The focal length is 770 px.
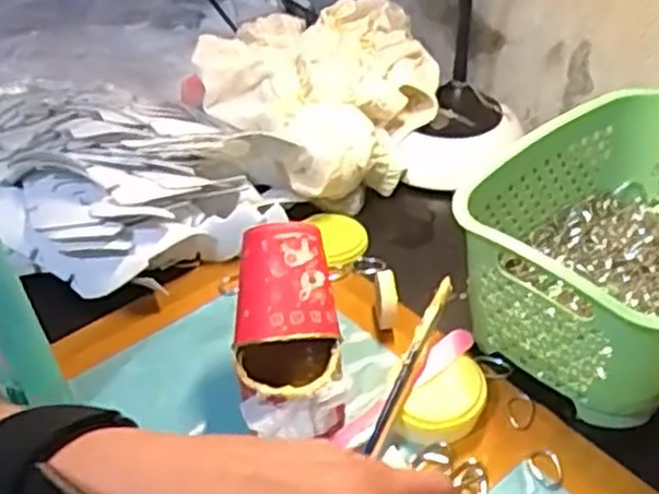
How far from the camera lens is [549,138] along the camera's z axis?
592 millimetres

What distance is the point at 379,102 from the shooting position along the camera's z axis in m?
0.713

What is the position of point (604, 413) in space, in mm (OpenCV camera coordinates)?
(187, 113, 503)

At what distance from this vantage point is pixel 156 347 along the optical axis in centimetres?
59.1

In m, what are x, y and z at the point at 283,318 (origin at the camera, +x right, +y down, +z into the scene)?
(-0.027, 0.045, 0.476)

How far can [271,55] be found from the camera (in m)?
0.702

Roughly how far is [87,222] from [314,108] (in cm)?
21.4

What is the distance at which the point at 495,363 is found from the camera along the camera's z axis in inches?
21.73

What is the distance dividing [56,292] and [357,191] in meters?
0.272

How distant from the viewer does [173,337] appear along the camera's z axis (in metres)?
0.598

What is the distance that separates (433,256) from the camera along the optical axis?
0.665 meters

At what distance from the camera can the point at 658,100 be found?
0.632 meters

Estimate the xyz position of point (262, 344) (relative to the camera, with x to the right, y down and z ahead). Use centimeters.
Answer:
(-4.0, 6.1, 47.9)

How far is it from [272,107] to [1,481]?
1.537ft

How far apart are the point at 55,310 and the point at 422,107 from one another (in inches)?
14.87

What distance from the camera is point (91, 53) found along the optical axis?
0.769 metres

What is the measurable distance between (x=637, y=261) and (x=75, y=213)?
443 mm
